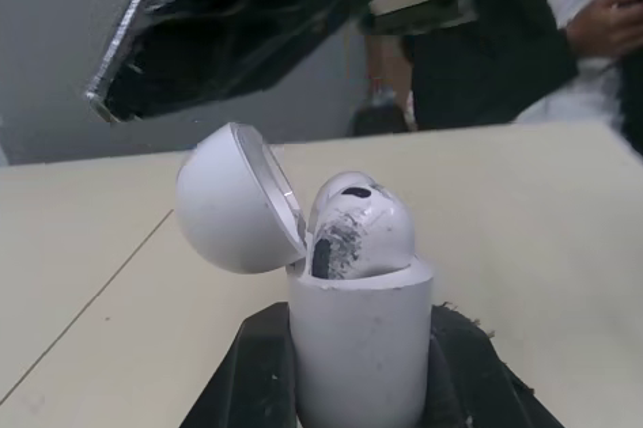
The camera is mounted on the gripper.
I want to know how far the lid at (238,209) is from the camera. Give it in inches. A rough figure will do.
3
